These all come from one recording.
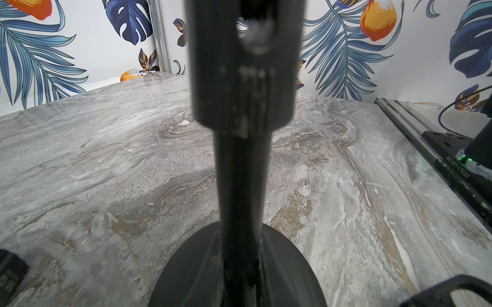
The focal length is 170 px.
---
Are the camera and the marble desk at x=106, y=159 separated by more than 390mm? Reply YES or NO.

NO

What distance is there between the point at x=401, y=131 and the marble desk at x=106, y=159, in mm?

527mm

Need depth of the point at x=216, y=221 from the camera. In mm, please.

160mm

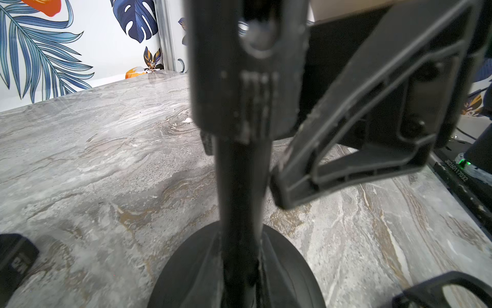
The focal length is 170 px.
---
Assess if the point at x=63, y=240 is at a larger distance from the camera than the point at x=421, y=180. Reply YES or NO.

NO

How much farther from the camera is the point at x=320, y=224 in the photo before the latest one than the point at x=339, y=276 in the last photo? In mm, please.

32mm

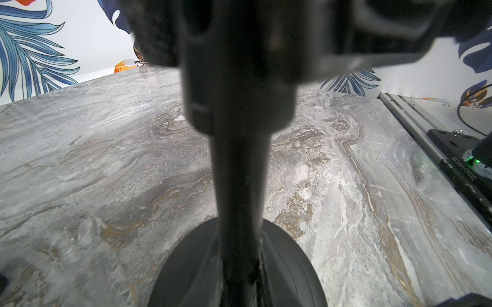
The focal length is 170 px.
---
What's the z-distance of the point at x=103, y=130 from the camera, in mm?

257mm

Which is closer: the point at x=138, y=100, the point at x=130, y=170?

the point at x=130, y=170

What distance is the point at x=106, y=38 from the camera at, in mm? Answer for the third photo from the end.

477mm

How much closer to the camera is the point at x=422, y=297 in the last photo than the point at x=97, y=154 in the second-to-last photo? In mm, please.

102mm

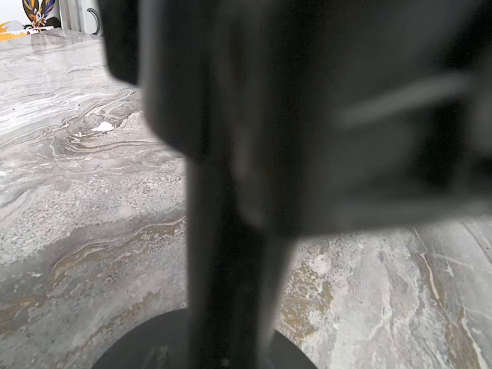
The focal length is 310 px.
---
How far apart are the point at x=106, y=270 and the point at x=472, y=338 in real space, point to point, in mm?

204mm

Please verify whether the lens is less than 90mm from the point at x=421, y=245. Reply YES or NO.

NO

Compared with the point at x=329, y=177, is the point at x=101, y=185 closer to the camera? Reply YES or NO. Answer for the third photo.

YES

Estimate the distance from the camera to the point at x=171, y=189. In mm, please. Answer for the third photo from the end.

191mm

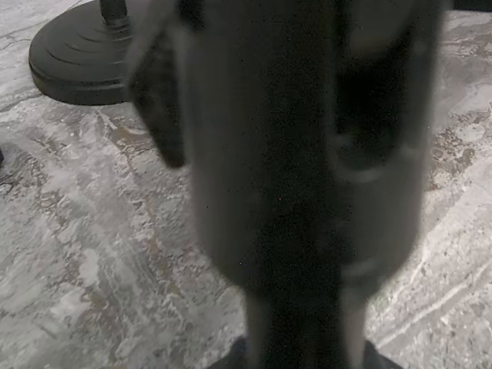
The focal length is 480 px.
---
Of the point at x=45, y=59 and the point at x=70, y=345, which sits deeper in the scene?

the point at x=45, y=59

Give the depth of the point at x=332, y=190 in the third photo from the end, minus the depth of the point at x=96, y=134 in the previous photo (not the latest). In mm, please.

-78mm

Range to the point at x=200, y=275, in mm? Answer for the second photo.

66mm

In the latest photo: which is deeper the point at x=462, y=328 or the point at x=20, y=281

the point at x=20, y=281

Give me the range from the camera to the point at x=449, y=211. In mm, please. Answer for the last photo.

212mm

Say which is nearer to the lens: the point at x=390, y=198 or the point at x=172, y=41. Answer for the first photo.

the point at x=390, y=198

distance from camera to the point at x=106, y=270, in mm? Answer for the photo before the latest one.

166mm

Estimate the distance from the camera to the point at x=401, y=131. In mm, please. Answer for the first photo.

358mm

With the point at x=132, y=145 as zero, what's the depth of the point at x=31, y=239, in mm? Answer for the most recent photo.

-35mm

